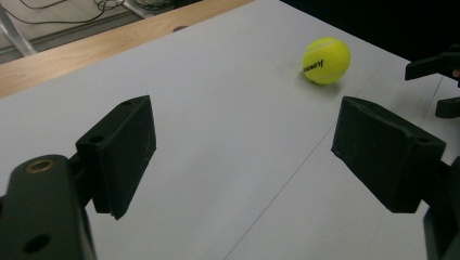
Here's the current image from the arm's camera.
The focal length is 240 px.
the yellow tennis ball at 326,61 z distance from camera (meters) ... 0.320
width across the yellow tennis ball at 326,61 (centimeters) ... 6.4
